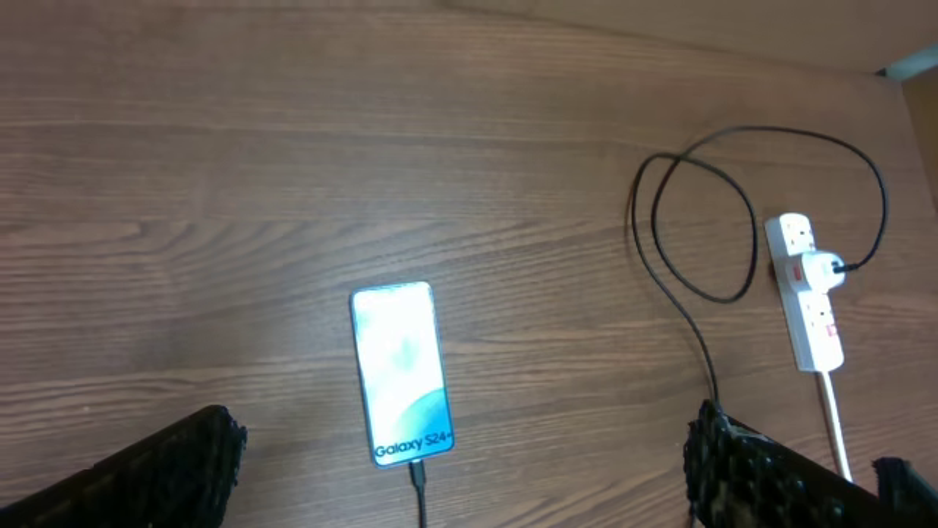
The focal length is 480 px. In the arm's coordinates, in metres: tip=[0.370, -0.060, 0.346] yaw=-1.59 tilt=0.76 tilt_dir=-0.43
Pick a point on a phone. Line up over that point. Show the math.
Phone: at (405, 398)
Spot straight below the gripper: (325, 387)
Gap right in the picture: about 0.070 m
Gap up in the picture: about -0.009 m
Picture right, in the arm's axes = (cos(yaw), sin(yaw)) = (cos(-1.59), sin(-1.59)) = (-0.019, -1.000)
Picture up, in the arm's axes = (-sin(yaw), cos(yaw)) = (1.000, -0.019)
Move = gap right * picture right + gap up * picture up = 0.070 * (-0.019, -1.000) + (-0.009) * (1.000, -0.019) = (-0.010, -0.070) m
Goal = tip + move = (0.370, -0.060) + (-0.010, -0.070) = (0.360, -0.130) m
Length of the move = sqrt((-0.010)^2 + (-0.070)^2) = 0.071 m
Already lined up (within 0.02 m)? 0.071 >= 0.02, so no
